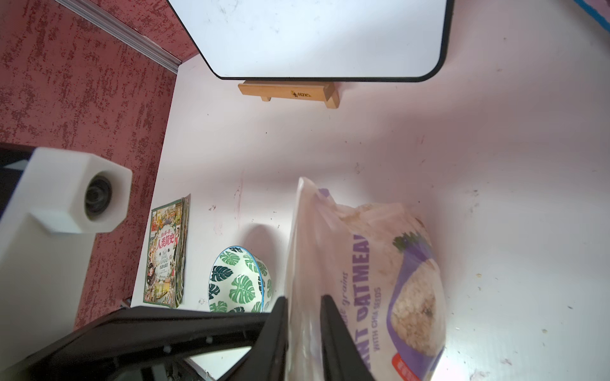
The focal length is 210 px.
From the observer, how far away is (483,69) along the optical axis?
0.241 metres

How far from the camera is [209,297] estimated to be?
1.132 feet

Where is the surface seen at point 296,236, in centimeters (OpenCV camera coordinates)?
(-0.2, 2.2, 10.3)

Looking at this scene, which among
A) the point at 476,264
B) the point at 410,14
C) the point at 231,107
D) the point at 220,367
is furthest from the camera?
the point at 231,107

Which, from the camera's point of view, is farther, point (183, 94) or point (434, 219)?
point (183, 94)

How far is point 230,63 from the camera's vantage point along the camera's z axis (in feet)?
1.273

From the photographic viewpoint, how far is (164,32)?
0.629 metres

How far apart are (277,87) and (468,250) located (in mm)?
315

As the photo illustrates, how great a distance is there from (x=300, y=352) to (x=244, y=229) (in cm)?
33.5

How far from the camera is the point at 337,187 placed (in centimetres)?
31.5

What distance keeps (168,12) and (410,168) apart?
2.294 feet

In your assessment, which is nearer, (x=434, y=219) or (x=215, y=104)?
(x=434, y=219)

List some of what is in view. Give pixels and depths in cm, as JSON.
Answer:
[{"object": "oatmeal pouch", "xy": [380, 280], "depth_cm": 12.7}, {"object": "monstera bowl", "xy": [237, 280], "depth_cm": 36.9}, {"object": "desk", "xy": [494, 148], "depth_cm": 22.4}]

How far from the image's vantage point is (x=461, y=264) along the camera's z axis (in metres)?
0.223

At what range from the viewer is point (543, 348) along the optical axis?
18.3 centimetres

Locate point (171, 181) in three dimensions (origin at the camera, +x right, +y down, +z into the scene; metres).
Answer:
(-0.361, -0.014, 0.595)

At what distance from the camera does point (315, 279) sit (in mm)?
102

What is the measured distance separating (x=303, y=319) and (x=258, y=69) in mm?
362
